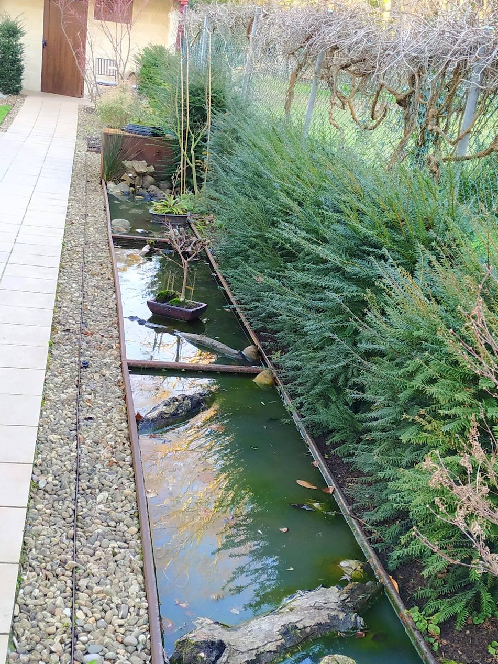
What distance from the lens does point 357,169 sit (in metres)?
4.67

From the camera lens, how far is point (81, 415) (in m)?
3.74

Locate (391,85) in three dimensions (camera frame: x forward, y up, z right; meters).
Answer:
(5.86, 2.30, 1.33)

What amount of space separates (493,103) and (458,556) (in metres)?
3.61

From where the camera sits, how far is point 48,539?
273cm

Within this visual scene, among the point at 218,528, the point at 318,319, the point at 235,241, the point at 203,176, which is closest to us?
the point at 218,528

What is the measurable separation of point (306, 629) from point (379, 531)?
73 cm

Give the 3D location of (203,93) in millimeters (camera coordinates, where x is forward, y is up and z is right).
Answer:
(9465, 3604, -681)

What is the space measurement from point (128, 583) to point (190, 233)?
19.8ft

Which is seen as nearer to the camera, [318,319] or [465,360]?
[465,360]

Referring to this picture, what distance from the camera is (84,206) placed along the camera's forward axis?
8384mm

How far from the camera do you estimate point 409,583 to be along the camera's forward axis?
2.87 meters

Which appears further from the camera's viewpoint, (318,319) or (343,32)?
(343,32)

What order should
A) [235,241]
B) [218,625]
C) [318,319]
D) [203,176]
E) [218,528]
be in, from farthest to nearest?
[203,176] → [235,241] → [318,319] → [218,528] → [218,625]

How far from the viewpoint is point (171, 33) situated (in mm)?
18882

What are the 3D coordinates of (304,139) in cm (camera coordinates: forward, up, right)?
(602, 185, 53)

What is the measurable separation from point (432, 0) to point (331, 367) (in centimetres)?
394

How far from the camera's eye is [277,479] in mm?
3545

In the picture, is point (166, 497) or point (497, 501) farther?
point (166, 497)

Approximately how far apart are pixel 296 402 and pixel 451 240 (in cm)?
139

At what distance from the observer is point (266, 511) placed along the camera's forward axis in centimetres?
328

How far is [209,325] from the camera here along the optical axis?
5.56 metres

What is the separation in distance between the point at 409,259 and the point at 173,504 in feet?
6.64
